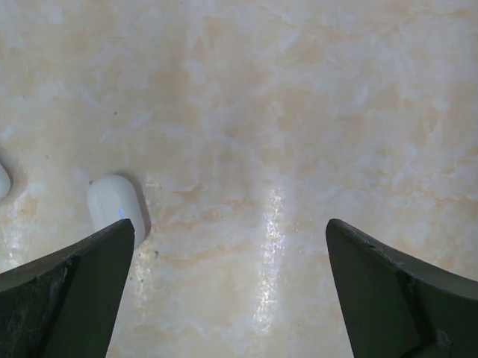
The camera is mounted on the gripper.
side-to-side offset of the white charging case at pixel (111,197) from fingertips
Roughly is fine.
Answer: Left by 4 inches
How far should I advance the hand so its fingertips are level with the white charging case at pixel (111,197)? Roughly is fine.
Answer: 3 inches
